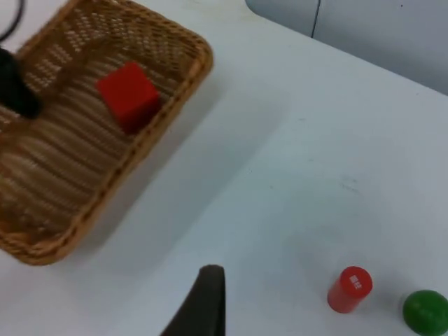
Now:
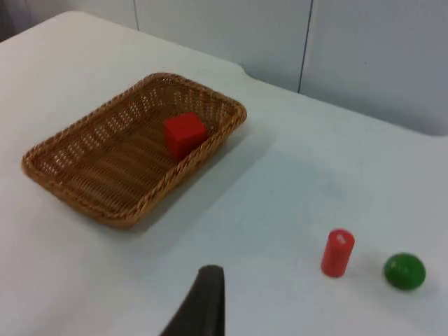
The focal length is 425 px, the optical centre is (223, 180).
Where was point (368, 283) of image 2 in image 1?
[382, 319]
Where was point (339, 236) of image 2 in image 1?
[353, 279]
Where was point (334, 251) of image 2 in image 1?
[345, 296]
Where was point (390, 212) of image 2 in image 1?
[416, 220]
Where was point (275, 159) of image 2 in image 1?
[279, 140]
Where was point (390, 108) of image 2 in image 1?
[426, 66]
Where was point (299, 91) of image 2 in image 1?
[312, 35]
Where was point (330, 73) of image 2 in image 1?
[355, 17]
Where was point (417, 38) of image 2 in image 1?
out of view
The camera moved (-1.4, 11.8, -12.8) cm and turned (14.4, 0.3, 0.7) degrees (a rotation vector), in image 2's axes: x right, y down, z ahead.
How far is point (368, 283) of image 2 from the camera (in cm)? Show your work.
In image 1: (382, 319)
Lens distortion: small
With the camera's turn undone = (382, 319) rotated by (-14.4, -0.3, -0.7) degrees = (402, 448)
Disparity in y = 448 - 283 = 165 px
Pixels from centre = 448 - 180 = 268 px
Depth = (focal length * move down - pixels from centre * move ahead) / disparity = (425 * 11.8 - 268 * (-12.8)) / 165 = (5015 - (-3430.4)) / 165 = 8445.4 / 165 = 51.2 cm
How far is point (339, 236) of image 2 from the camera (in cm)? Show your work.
In image 1: (353, 279)
Lens distortion: small
With the camera's turn undone = (353, 279) rotated by (-14.4, -0.3, -0.7) degrees = (365, 399)
Disparity in y = 399 - 236 = 163 px
Pixels from centre = 399 - 180 = 219 px
Depth = (focal length * move down - pixels from centre * move ahead) / disparity = (425 * 11.8 - 219 * (-12.8)) / 163 = (5015 - (-2803.2)) / 163 = 7818.2 / 163 = 48.0 cm
